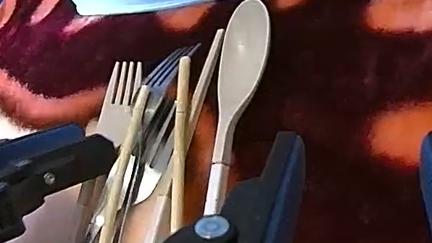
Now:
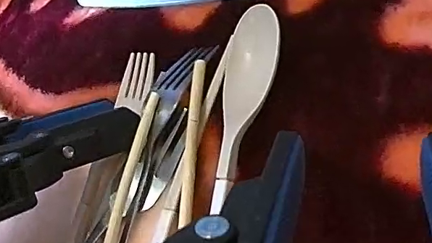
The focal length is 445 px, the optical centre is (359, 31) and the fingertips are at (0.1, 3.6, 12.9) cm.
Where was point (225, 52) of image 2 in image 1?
[214, 46]
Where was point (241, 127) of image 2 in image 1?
[235, 113]
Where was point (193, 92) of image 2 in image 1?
[180, 87]
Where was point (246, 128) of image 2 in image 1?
[240, 115]
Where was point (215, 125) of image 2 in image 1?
[209, 114]
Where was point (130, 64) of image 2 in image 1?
[115, 74]
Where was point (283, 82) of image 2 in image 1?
[274, 73]
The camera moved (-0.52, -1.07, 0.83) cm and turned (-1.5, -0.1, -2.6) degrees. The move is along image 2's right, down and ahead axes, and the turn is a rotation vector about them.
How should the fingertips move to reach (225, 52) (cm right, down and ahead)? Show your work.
Match in image 1: (214, 46)
Lens distortion: small
With the camera's turn undone = (214, 46) rotated by (1.5, 0.1, 2.6) degrees = (215, 28)
Disparity in y = 28 - 52 = -24 px
Pixels from centre = 28 - 31 = -3 px
Depth = (focal length * move down - pixels from centre * move ahead) / disparity = (445 * (-1.07) - (-3) * 0.83) / (-24) = (-476.15 - (-2.49)) / (-24) = -473.66 / (-24) = 19.7 cm
Right of the camera ~ -6.2 cm
Down from the camera ~ 1.0 cm
From the fingertips = (right, down, depth) - fingertips = (-6.2, 1.0, 19.7) - (0.1, 3.6, 12.9) = (-6.3, -2.6, 6.8) cm
Would closing now pinch that exact spot? no
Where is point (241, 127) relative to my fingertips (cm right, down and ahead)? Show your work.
Match in image 1: (235, 113)
Lens distortion: small
With the camera's turn undone = (235, 113) rotated by (1.5, 0.1, 2.6) degrees = (233, 95)
Disparity in y = 95 - 127 = -32 px
Pixels from centre = 95 - 31 = 64 px
Depth = (focal length * move down - pixels from centre * move ahead) / disparity = (445 * (-1.07) - 64 * 0.83) / (-32) = (-476.15 - 53.12) / (-32) = -529.27 / (-32) = 16.5 cm
Right of the camera ~ -4.6 cm
Down from the camera ~ 3.7 cm
From the fingertips = (right, down, depth) - fingertips = (-4.6, 3.7, 16.5) - (0.1, 3.6, 12.9) = (-4.7, 0.1, 3.6) cm
Would closing now pinch that exact spot? no
